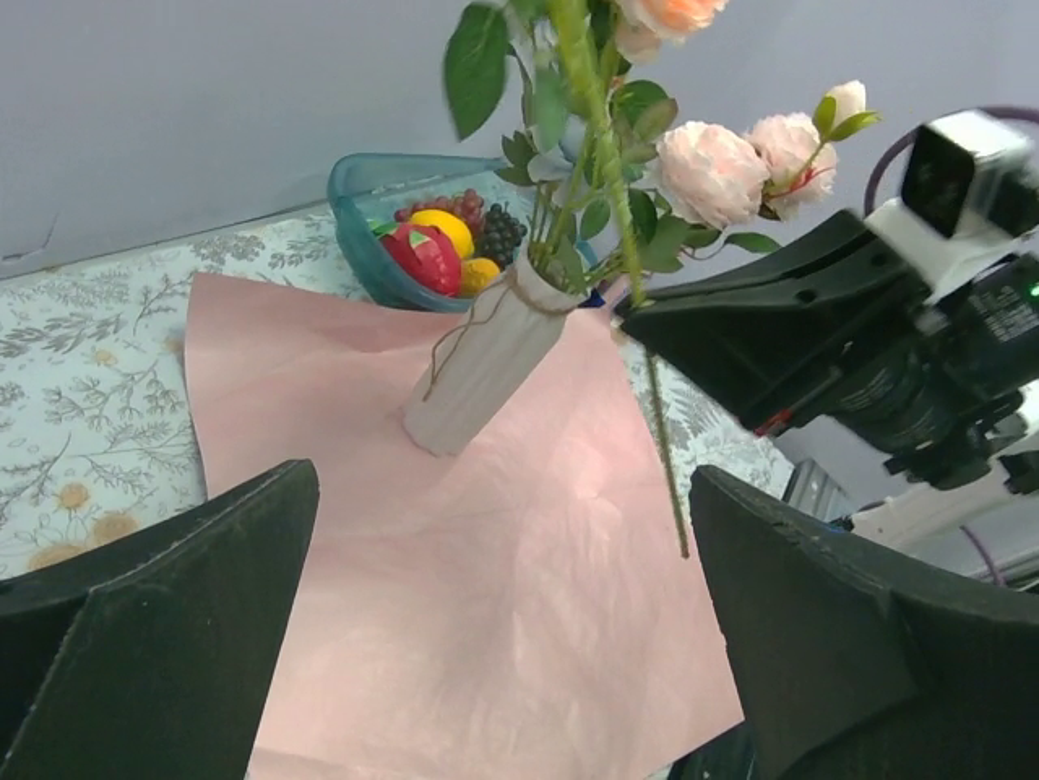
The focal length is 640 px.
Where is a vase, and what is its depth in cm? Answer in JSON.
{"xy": [481, 361], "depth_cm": 56.6}
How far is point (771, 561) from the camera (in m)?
0.103
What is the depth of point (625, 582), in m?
0.689
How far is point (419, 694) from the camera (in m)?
0.507
